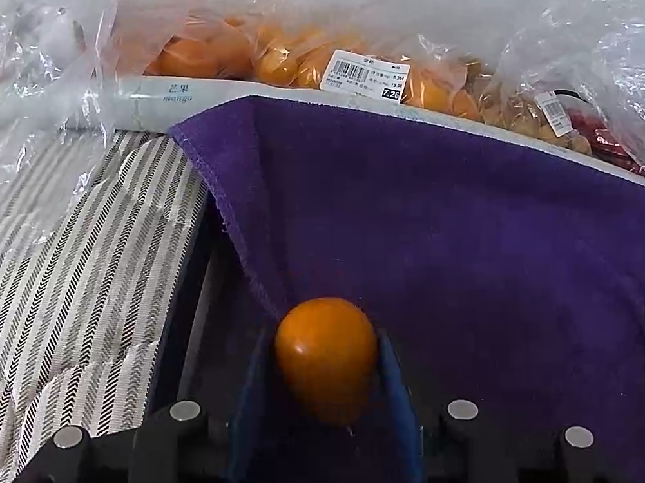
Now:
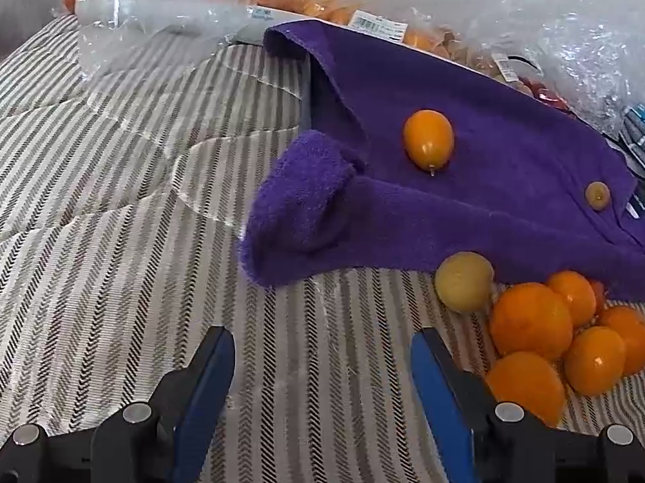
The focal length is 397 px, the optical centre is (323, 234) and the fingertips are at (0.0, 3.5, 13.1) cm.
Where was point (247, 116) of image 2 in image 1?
[124, 314]
